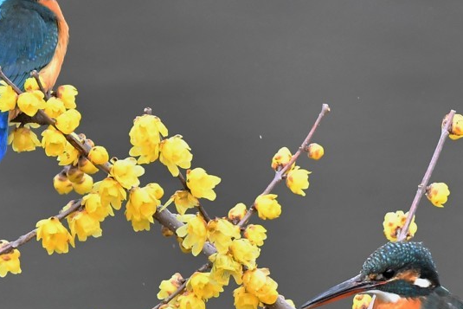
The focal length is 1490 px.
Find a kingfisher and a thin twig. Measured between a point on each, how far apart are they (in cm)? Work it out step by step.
Kingfisher: pixel (17, 35), depth ≈ 82.6 cm
Thin twig: pixel (427, 176), depth ≈ 72.4 cm
Offset across the image ≈ 22.6 cm
Depth offset = 82.6 - 72.4 = 10.2 cm
Straight-line distance = √(offset across the image² + depth offset²) = √(22.6² + 10.2²) = 24.8 cm
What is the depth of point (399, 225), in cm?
74.4
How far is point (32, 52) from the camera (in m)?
0.82
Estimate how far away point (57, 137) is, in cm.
64.5
